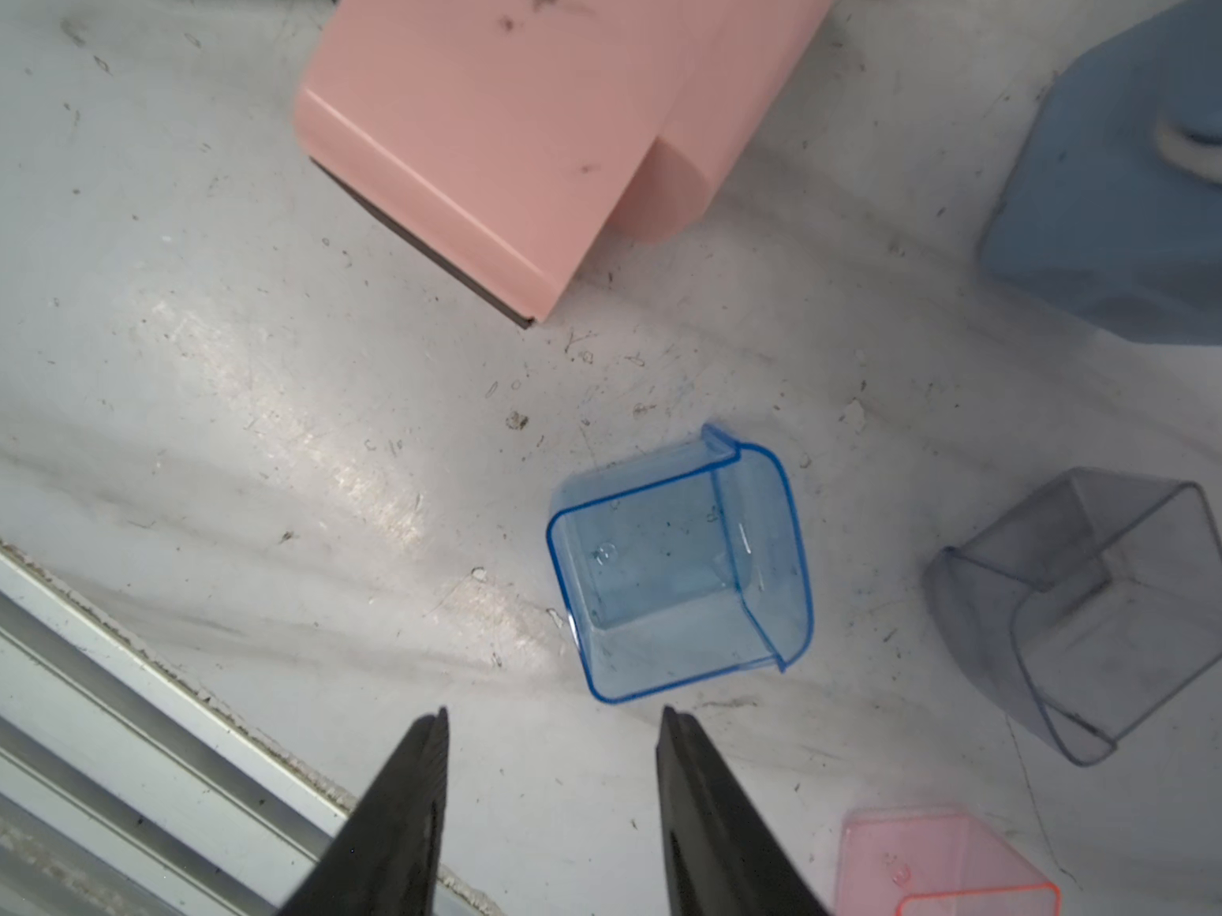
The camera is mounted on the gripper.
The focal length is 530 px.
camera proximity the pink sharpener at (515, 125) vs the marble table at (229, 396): the pink sharpener
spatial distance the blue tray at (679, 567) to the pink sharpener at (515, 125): 11.7 cm
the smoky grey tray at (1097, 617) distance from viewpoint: 16.6 cm
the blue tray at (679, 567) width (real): 7.3 cm
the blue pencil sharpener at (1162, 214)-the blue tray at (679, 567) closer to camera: the blue pencil sharpener
